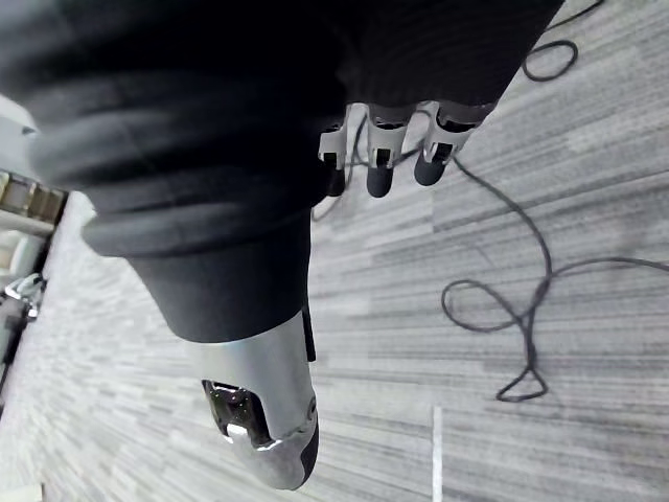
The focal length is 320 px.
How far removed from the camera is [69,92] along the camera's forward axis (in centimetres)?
4.2

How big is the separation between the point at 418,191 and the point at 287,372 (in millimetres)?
642

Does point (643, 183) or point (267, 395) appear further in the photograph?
point (643, 183)

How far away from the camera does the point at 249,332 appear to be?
0.06m

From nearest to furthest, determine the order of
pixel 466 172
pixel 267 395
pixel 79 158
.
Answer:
pixel 79 158, pixel 267 395, pixel 466 172

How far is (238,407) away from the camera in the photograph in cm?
7.1

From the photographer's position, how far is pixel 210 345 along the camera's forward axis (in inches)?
2.45

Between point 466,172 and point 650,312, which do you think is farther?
point 466,172

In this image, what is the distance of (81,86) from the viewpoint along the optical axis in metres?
0.04

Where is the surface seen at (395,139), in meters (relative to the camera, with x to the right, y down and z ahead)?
(0.033, -0.060, 0.156)

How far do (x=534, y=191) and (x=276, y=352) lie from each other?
0.57 meters

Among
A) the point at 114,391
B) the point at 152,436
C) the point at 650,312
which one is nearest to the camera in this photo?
the point at 650,312

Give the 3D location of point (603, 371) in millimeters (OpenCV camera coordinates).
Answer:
(346, 139, 397)

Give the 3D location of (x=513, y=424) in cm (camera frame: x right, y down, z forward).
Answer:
(26.1, 22.8, 44.4)

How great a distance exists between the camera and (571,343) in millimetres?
428

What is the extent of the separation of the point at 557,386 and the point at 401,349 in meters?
0.24

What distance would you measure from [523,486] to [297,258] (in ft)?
1.75

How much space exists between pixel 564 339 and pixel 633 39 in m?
0.45

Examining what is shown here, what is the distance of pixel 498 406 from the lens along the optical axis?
0.46m

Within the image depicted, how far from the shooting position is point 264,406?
0.07m

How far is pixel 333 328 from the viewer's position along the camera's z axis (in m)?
0.72

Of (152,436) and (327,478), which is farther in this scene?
(152,436)

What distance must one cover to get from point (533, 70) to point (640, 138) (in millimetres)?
214
